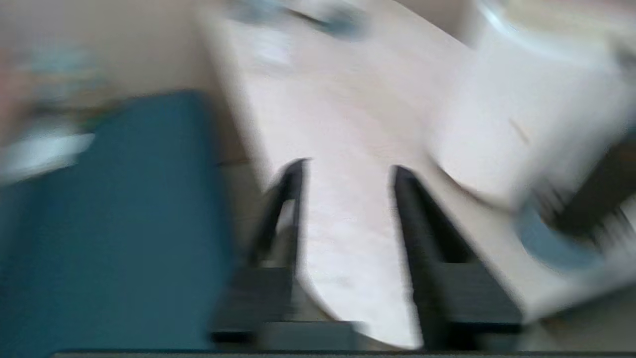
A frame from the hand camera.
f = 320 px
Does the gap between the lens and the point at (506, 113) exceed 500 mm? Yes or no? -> no
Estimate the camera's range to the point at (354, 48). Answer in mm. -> Maybe 941 mm.
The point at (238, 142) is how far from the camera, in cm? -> It's about 168.9 cm away.
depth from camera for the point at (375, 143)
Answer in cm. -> 63.4 cm from the camera.
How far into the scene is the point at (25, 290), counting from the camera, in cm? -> The point at (25, 290) sits about 69.9 cm away.
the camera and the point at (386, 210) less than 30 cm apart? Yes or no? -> no
